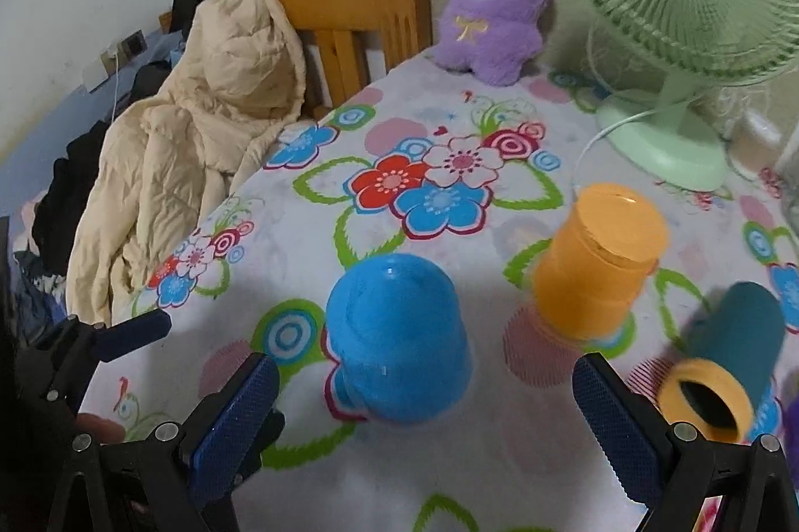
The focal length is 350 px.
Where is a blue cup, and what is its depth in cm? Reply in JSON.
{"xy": [394, 327], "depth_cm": 13.0}
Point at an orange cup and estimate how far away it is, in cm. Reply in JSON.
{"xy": [598, 259], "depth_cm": 15.4}
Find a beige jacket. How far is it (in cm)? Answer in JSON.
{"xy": [181, 149], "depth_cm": 40.8}
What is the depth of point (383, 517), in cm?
14.8
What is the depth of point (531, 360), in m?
0.20
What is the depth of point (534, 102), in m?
0.37
